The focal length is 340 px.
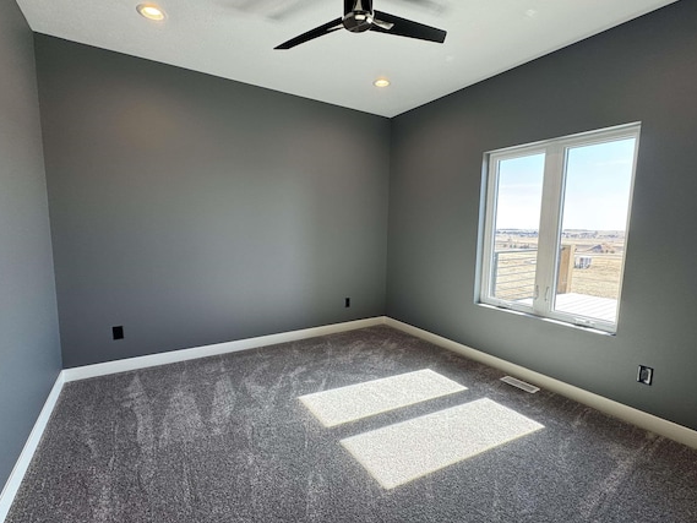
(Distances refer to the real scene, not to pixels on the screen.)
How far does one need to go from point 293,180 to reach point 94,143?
5.70 ft

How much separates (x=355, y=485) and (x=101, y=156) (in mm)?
3026

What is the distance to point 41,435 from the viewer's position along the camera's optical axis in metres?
2.00

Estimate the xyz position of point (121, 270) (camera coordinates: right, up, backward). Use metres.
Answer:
(-1.95, -0.07, -2.85)

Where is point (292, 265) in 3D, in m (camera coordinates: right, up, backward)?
(-0.63, -0.04, -3.73)

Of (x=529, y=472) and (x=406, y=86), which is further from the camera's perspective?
(x=406, y=86)

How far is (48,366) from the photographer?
233cm

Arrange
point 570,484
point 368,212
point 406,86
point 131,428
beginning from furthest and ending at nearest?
point 368,212 > point 406,86 > point 131,428 > point 570,484

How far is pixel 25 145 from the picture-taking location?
82.8 inches

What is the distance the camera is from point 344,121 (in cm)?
393

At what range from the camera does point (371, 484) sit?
1693mm

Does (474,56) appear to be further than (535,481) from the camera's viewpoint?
Yes

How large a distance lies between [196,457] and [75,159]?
2.42 metres

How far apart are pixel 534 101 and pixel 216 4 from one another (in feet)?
8.03

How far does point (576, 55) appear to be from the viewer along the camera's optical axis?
2.50 metres

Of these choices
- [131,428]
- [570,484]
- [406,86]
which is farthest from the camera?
[406,86]

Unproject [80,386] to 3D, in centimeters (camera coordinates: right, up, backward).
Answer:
(-213, -99, -263)

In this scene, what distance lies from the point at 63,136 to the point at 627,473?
170 inches

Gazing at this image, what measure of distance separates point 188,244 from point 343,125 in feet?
7.14

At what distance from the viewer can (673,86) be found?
209 centimetres

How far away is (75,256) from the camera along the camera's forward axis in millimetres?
2668

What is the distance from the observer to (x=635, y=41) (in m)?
2.22
